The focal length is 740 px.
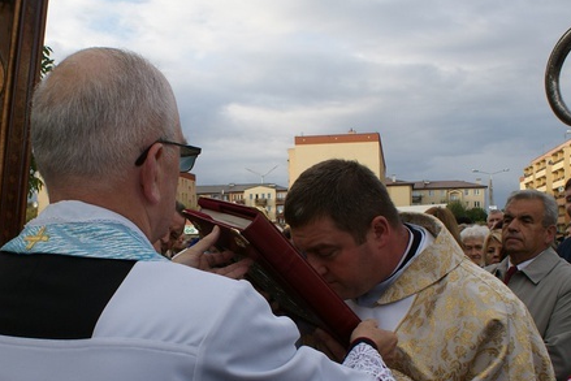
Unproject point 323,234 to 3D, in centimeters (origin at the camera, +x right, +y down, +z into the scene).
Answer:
(13, 15, 252)

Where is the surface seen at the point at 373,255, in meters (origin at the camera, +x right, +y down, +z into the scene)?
(0.30, 0.22, 2.55)

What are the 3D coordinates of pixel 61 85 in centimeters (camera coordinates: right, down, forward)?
(-49, -23, 162)

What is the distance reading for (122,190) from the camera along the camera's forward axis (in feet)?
5.30

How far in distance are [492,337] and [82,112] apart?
55.0 inches

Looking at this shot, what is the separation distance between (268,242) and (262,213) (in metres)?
0.17

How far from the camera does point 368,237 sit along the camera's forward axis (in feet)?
8.33

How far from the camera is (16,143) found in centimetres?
426

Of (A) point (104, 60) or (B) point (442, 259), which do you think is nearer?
(A) point (104, 60)

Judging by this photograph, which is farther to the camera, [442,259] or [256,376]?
[442,259]

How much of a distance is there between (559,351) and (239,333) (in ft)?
11.5

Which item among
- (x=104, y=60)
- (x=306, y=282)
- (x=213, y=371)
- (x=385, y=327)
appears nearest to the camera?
(x=213, y=371)

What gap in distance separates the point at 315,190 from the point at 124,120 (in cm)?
107

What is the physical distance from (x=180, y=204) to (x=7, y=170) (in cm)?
113

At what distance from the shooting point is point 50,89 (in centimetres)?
163

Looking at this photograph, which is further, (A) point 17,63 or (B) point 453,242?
(A) point 17,63

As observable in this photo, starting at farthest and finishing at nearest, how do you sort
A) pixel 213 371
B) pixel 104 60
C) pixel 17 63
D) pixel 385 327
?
pixel 17 63 > pixel 385 327 > pixel 104 60 > pixel 213 371

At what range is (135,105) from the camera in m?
1.61

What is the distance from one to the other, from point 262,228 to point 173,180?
0.30 m

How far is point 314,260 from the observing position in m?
2.58

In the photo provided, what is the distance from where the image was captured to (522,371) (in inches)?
88.4

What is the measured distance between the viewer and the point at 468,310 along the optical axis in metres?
2.34

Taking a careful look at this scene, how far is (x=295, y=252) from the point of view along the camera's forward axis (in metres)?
1.94
